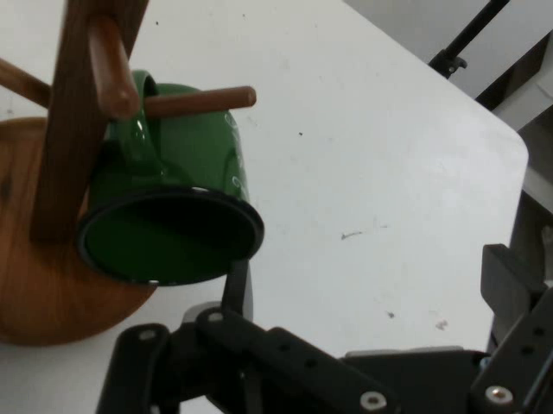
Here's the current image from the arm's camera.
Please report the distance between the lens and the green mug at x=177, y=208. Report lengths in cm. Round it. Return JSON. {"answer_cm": 31}
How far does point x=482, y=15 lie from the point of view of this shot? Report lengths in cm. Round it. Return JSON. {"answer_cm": 67}
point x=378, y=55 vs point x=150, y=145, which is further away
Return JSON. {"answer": "point x=378, y=55"}
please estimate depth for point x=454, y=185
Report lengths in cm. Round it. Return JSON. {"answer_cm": 52}
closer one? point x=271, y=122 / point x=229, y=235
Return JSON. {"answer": "point x=229, y=235"}
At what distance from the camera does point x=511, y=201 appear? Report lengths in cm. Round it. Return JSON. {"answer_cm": 54}
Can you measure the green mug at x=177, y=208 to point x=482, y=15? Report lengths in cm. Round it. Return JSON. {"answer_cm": 54}
